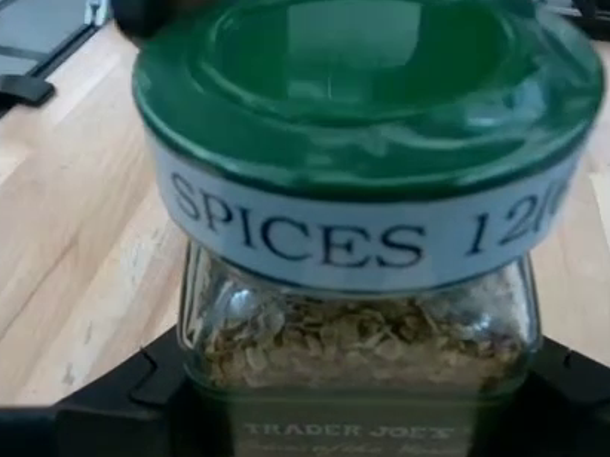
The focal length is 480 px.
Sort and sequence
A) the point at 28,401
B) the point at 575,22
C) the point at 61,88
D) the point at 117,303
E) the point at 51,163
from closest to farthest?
1. the point at 28,401
2. the point at 117,303
3. the point at 51,163
4. the point at 61,88
5. the point at 575,22

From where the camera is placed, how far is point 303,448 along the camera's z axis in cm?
7.1

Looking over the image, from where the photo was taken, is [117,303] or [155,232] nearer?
[117,303]

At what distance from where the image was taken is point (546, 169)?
0.045 m

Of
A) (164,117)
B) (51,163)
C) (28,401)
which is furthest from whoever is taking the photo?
(51,163)

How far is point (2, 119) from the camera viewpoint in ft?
1.130

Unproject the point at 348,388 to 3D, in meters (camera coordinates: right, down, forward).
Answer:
(0.005, 0.020, 0.061)

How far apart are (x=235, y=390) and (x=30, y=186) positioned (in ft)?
0.959

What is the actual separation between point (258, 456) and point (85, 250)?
8.98 inches

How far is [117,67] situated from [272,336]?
401 mm

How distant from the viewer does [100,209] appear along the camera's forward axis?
0.288m

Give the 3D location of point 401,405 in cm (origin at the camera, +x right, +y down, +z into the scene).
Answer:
(1.3, 2.3, 6.3)

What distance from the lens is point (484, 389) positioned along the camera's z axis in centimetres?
6.3

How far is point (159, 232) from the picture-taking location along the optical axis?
27.9 centimetres

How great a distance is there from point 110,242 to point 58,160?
0.088 m

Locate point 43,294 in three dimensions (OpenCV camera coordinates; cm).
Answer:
(-13.7, 3.5, 24.6)

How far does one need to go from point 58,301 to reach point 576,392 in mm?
244

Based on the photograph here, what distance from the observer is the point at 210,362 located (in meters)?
0.063

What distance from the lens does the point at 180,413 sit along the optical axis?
62 mm

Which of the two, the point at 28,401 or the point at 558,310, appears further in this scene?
the point at 558,310

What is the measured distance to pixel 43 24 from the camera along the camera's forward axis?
7.060 ft

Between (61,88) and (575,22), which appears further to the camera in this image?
(575,22)
